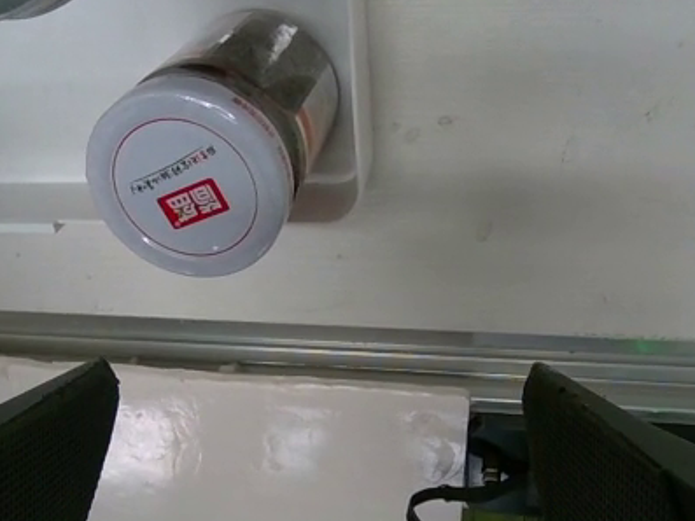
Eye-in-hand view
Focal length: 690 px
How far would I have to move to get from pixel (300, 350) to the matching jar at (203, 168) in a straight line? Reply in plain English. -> About 18.3 cm apart.
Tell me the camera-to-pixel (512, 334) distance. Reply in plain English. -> 33.3 cm, roughly.
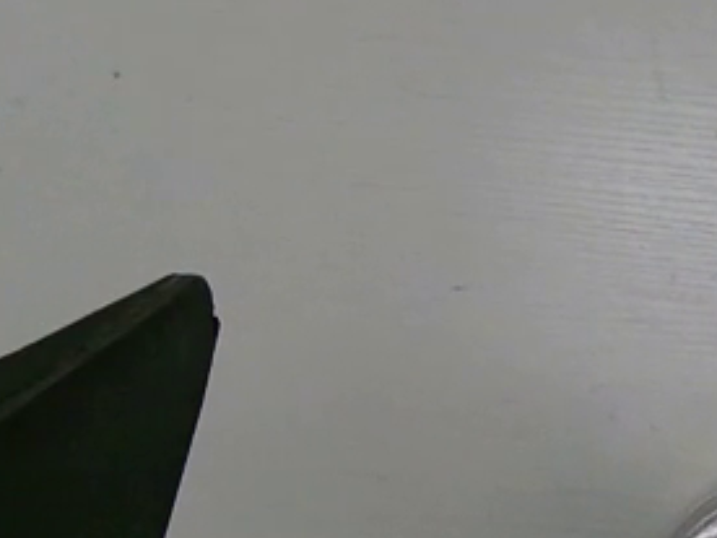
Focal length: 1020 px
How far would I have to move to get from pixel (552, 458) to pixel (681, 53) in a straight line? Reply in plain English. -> About 16.4 cm apart.
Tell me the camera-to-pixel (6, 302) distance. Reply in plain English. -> 45.7 cm, roughly.
